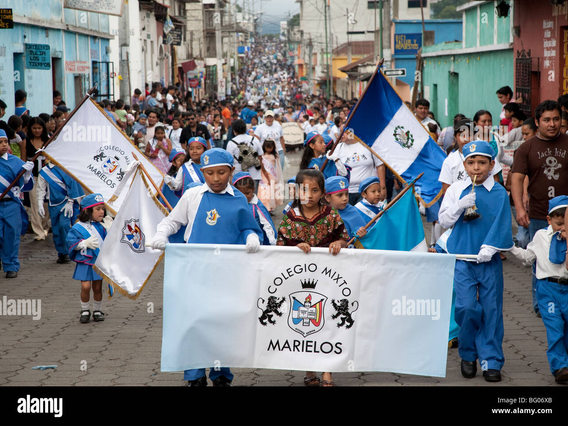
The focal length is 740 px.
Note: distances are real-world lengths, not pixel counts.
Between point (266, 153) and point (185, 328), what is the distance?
950cm

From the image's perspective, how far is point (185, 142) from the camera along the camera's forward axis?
14603 mm

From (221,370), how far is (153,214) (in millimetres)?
2110

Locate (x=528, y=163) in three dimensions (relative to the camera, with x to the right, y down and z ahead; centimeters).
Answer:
(239, -48, 721)

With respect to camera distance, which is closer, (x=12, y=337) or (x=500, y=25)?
(x=12, y=337)

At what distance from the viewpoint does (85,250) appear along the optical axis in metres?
7.50

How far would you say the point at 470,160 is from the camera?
5.65m

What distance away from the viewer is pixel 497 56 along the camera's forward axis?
2015 cm

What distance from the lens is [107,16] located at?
26.9 metres

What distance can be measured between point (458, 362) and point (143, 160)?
4860 mm

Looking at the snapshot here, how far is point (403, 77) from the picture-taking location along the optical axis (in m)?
37.0

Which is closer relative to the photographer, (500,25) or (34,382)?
(34,382)

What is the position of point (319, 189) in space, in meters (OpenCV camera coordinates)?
(0.26, -0.18, 5.43)

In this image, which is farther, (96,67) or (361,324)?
(96,67)

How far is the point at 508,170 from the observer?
11.5 meters

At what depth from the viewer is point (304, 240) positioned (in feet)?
17.7

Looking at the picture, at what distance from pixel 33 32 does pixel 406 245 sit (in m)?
14.3

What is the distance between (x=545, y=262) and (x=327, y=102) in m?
32.2

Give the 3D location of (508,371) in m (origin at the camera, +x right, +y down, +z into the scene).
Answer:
(1.78, 1.25, 5.83)

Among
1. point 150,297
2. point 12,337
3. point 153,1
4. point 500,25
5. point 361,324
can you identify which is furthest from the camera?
point 153,1

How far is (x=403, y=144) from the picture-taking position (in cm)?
916

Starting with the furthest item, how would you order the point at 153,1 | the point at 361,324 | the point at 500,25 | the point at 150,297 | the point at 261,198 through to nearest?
the point at 153,1, the point at 500,25, the point at 261,198, the point at 150,297, the point at 361,324

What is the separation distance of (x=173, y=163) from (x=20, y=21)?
8.14 meters
